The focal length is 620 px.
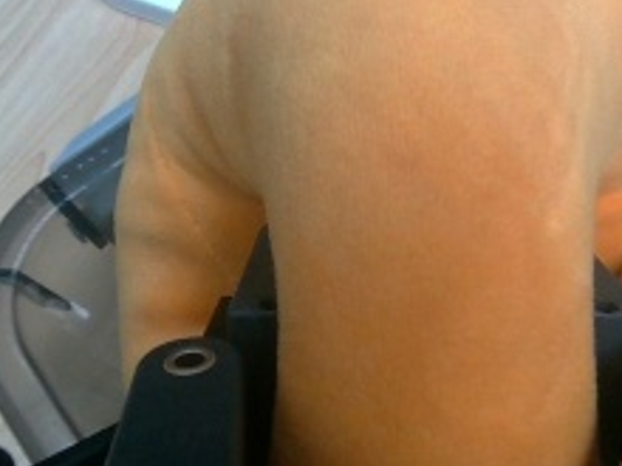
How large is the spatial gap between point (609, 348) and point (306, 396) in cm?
4.0

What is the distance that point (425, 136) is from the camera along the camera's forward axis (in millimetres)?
67

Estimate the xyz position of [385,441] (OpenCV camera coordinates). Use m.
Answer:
(0.009, 0.024, 0.070)

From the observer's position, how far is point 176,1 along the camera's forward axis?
1.134ft

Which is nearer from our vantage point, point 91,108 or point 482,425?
point 482,425

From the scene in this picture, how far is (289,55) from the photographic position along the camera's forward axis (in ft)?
0.243

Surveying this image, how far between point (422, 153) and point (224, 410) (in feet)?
0.116

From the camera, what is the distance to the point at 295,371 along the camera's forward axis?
7.5 cm

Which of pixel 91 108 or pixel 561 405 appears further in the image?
pixel 91 108

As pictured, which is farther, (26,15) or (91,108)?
(26,15)

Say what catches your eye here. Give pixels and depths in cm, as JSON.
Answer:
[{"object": "orange plush toy", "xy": [419, 187], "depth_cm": 6.8}]

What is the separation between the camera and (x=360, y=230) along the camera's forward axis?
69 mm

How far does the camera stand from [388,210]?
0.225ft

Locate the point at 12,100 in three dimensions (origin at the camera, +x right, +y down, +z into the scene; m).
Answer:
(-0.153, -0.068, 0.328)

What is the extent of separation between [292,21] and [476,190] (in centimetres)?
3.0

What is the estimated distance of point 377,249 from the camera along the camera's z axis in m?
0.069

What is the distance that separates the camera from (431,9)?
6.9 cm
